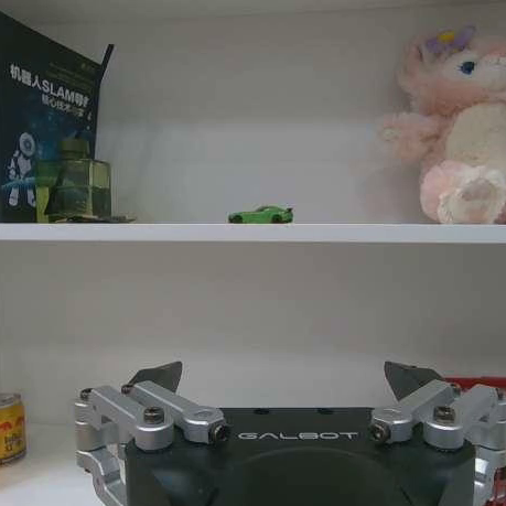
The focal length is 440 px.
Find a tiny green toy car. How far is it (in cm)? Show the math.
Position in the image: (262, 214)
Edges: (228, 214), (292, 214)
Span in the image = 292 − 228 = 64 px
Actual span ≈ 8.1 cm
Distance from the camera = focal length × actual span / span in the image = 440 × 8.1 / 64 = 55.7 cm
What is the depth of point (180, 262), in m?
0.708
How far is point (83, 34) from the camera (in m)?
0.689
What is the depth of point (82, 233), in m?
0.467
